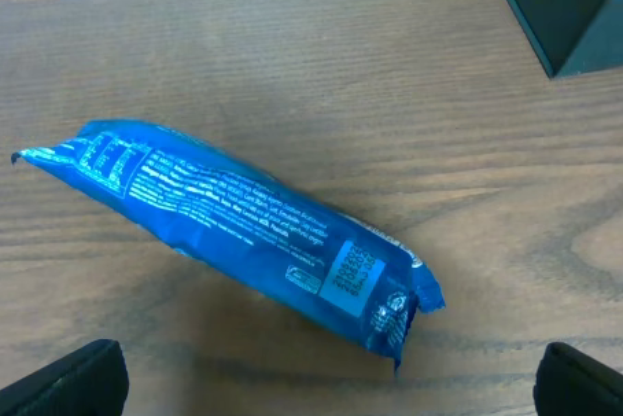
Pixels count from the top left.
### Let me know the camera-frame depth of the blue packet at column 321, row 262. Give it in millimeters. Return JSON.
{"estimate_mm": 165}

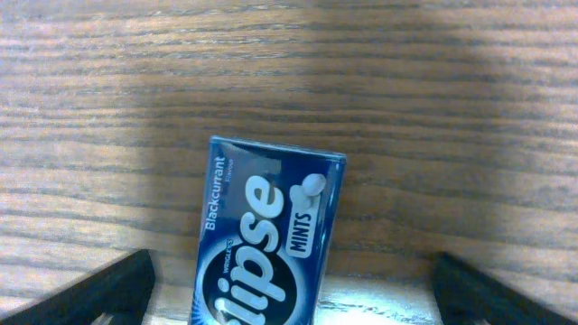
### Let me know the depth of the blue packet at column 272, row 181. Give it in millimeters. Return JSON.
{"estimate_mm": 78}

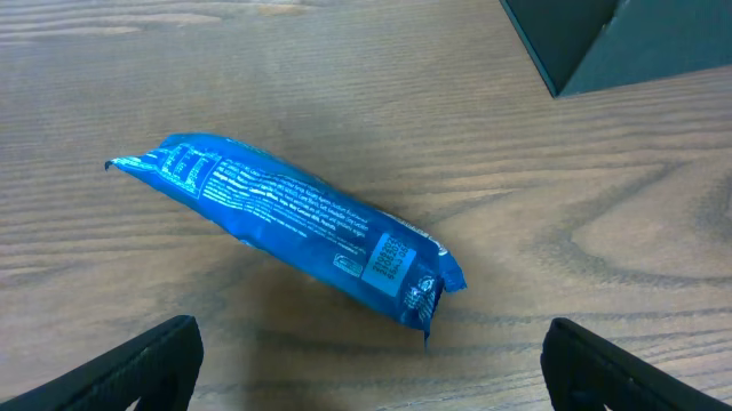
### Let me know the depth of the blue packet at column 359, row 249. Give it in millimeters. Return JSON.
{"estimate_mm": 166}

